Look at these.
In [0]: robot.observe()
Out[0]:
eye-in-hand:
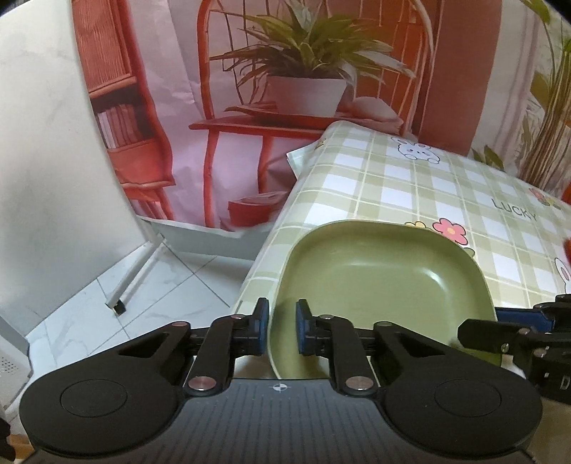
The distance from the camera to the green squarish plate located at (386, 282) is 19 cm.
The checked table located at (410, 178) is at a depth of 30 cm.
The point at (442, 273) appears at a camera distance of 19 cm.
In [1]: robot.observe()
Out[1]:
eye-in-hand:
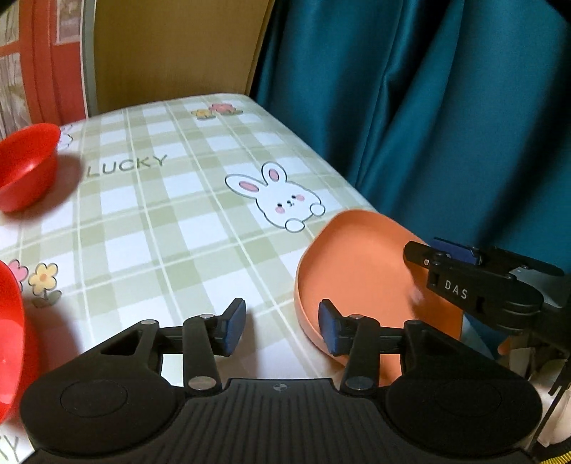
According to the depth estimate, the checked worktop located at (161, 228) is 23 cm from the camera.
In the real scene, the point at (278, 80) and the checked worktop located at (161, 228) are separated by 30 cm, point to point.
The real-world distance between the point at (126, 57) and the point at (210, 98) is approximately 16 cm.
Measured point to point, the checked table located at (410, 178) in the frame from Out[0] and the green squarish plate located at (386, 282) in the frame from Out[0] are 18 cm apart.
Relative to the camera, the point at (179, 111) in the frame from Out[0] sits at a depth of 45 cm.
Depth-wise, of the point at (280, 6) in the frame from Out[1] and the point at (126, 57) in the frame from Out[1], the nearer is the point at (126, 57) in the frame from Out[1].
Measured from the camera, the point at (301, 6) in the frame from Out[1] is 27 cm away.
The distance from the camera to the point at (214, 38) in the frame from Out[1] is 30 cm.
